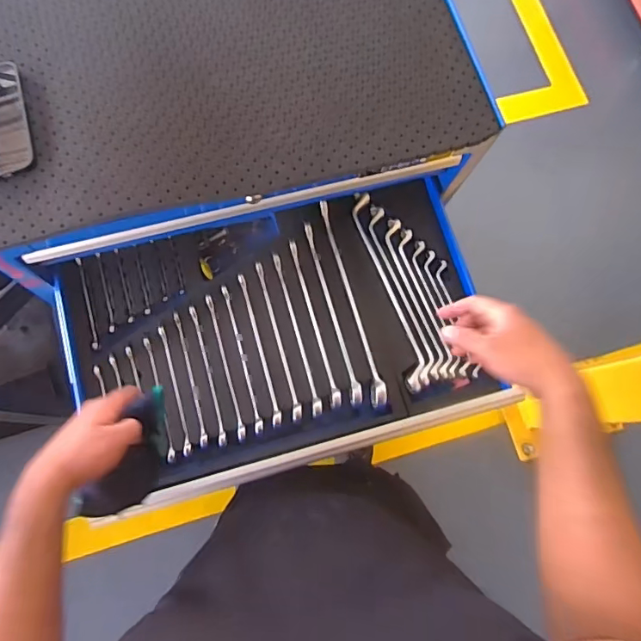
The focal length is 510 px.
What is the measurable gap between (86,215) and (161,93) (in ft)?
0.610

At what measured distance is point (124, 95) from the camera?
24.04 inches

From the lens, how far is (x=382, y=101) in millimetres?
670

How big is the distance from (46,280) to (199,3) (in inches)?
17.04

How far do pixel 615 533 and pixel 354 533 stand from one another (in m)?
0.220

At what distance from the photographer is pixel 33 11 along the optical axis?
0.635m

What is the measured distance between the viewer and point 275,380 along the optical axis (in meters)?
0.723

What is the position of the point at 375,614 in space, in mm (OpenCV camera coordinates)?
(33, 178, 312)

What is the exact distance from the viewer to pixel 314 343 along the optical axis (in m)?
0.740

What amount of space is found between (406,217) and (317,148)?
23.9 cm

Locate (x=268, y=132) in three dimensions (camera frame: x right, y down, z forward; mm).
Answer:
(-66, -239, 638)

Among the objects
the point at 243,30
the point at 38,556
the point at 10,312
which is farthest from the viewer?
the point at 10,312

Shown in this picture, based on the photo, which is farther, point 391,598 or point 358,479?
point 358,479

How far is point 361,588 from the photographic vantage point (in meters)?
0.338

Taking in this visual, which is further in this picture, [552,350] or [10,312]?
[10,312]

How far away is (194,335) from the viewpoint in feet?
2.364

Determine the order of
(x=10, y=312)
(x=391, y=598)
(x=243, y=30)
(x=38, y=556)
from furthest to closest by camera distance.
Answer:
(x=10, y=312), (x=243, y=30), (x=38, y=556), (x=391, y=598)

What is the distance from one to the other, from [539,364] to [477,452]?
0.892 m

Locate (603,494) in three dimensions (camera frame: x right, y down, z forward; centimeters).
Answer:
(24.7, 15.2, 46.2)

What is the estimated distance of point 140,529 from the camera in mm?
1369

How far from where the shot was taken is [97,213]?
567 millimetres

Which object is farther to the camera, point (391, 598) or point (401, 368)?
point (401, 368)

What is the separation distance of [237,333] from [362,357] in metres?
0.185
